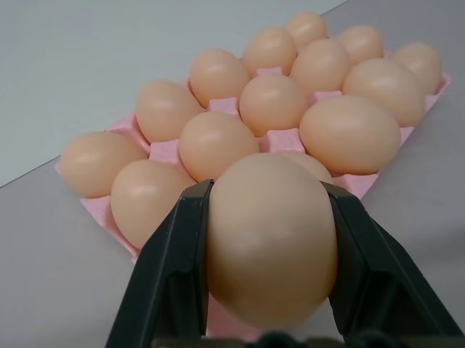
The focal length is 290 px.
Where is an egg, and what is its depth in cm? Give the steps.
Pixel: (92, 159)
Edges: (69, 187), (123, 136)
Apparent span = √((123 − 69)² + (187 − 136)²) = 74 px
Actual span ≈ 3.7 cm
Distance from the camera = focal length × actual span ÷ apparent span = 290 × 3.7 ÷ 74 = 14.5 cm
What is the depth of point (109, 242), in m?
0.15
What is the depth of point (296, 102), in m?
0.16
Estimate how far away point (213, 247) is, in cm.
7.3
